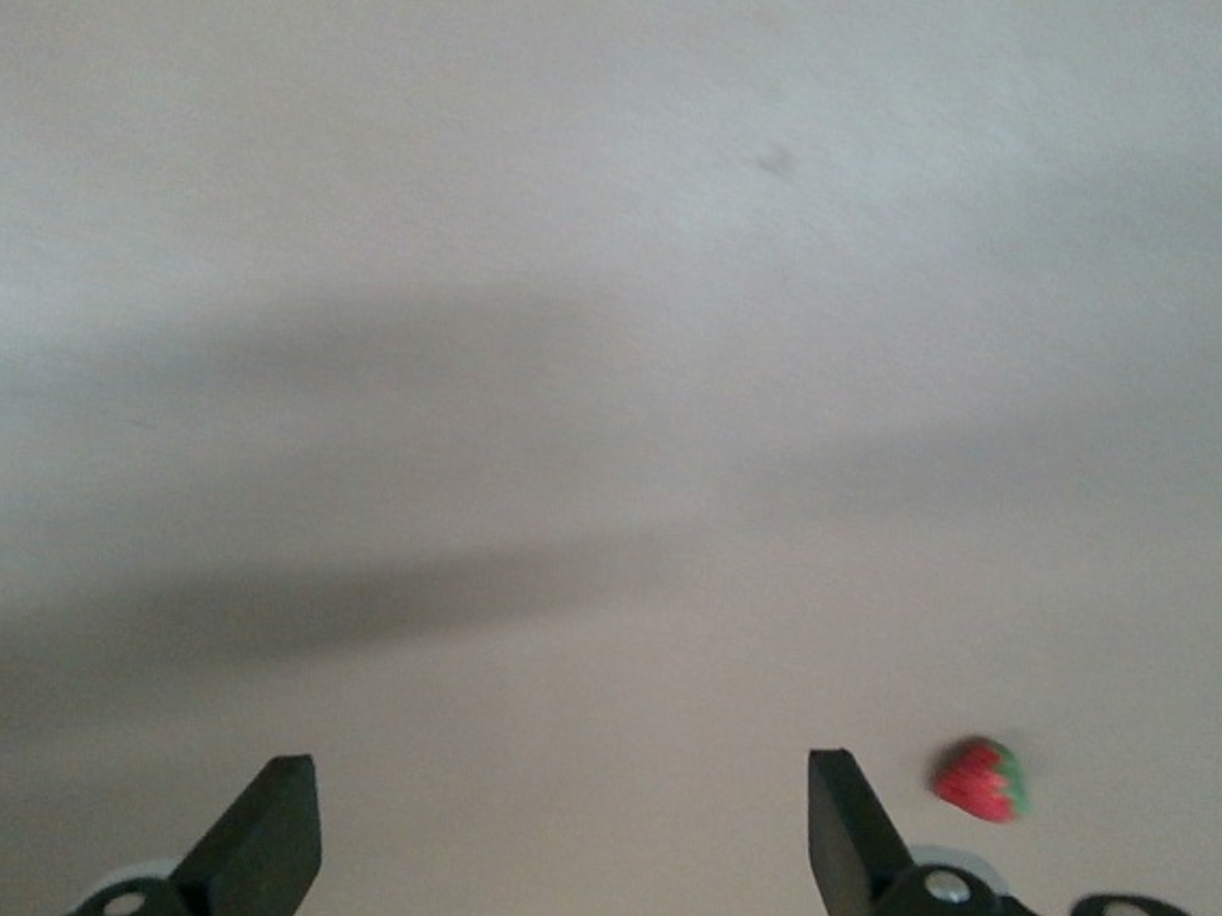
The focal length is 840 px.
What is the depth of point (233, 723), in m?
0.34
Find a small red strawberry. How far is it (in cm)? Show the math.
Pixel: (981, 781)
Edge pixels: (971, 813), (1004, 748)
Size in pixels = √((1004 − 971)² + (813 − 748)²) = 73 px
Actual size ≈ 3.2 cm
Depth = focal length × actual size / size in pixels = 840 × 3.2 / 73 = 36.8 cm
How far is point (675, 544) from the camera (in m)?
0.34
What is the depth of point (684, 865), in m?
0.38
